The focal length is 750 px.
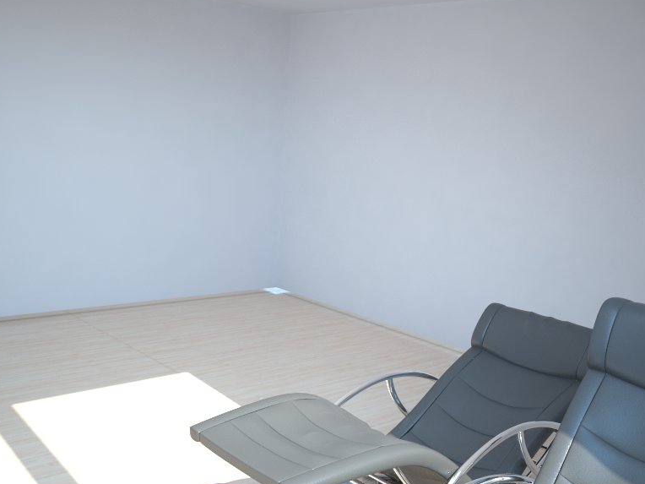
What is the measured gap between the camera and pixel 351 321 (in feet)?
23.7

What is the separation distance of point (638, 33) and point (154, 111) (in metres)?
4.23

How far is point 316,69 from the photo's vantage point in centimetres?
766

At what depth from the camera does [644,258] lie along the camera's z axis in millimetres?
5108

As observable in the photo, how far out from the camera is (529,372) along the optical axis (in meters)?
3.67

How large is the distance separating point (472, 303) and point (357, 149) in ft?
6.41

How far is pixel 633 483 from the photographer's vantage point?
250cm

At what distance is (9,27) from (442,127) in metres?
3.59

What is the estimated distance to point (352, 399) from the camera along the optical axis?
5113 millimetres

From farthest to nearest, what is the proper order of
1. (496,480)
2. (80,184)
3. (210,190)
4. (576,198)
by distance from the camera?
1. (210,190)
2. (80,184)
3. (576,198)
4. (496,480)

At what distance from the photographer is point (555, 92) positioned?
5.60m

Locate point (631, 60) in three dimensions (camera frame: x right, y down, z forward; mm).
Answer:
(2146, -1260, 5131)

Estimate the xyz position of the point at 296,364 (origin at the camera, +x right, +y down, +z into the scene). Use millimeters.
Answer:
(-199, 950, 5798)

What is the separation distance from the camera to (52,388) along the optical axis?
4.99 meters

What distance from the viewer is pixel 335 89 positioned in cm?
746

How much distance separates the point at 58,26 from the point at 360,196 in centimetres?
300

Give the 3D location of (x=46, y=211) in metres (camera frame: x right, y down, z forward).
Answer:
(-2.36, -0.26, 6.57)

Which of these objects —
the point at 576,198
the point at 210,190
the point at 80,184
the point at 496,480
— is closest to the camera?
the point at 496,480

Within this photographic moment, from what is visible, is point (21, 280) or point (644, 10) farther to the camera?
point (21, 280)

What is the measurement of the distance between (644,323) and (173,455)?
2586mm

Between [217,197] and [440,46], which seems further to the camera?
[217,197]

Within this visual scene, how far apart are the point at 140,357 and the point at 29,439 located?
5.15 feet

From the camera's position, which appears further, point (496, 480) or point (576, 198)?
point (576, 198)
